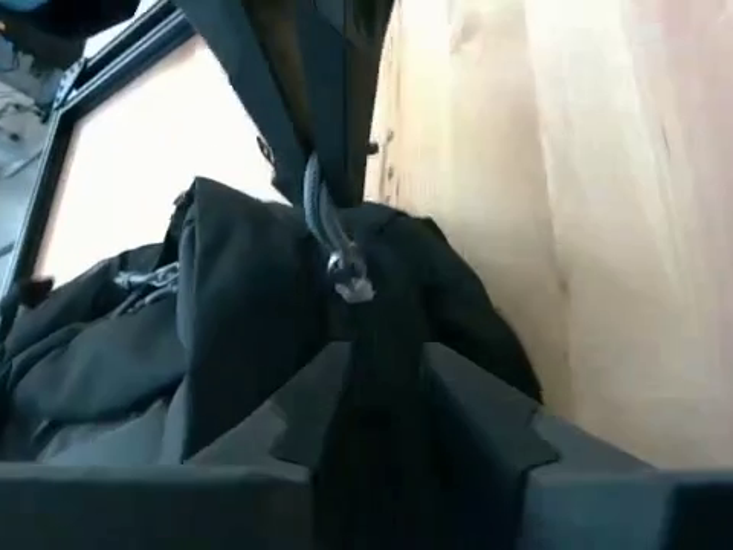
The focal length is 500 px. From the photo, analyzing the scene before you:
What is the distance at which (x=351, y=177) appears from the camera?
11.0 centimetres

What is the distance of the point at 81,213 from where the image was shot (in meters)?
0.55

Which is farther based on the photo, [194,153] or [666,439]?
[194,153]

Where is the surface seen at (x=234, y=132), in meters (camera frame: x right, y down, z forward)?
(-0.111, -0.119, 0.410)

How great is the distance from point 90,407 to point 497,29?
33.1 centimetres

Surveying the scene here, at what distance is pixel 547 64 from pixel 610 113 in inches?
1.87

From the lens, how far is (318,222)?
11.2cm

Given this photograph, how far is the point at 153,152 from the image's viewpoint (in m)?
0.49

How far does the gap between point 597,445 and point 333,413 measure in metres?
0.04

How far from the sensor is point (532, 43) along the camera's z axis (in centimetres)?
26.6

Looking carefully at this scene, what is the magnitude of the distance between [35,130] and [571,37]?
377.5 centimetres

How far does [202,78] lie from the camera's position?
1.564 ft

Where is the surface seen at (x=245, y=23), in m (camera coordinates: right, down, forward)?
(-0.025, -0.052, 0.102)

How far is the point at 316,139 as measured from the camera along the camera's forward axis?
0.352 ft

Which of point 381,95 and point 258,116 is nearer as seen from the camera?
point 258,116

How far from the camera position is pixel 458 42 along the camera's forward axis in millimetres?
297

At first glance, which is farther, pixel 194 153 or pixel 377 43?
pixel 194 153
